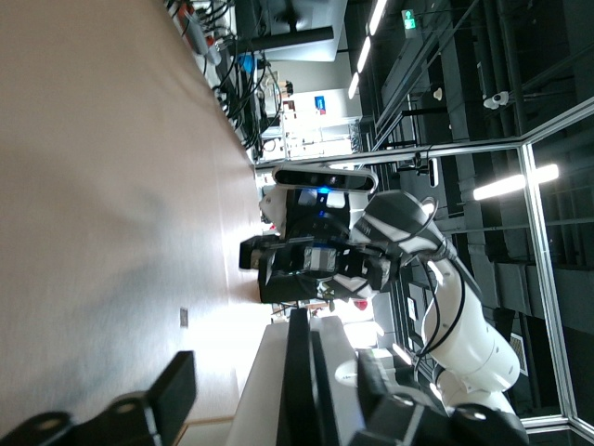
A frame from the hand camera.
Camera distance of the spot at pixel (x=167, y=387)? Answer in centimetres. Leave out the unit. 12.3
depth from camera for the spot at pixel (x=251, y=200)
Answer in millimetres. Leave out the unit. 1303
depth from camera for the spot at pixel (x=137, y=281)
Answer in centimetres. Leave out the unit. 35.2
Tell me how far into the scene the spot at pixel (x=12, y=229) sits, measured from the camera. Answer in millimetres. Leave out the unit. 204
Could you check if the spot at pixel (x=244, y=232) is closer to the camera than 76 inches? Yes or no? yes
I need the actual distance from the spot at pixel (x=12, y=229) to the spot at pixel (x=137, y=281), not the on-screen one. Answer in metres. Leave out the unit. 0.156
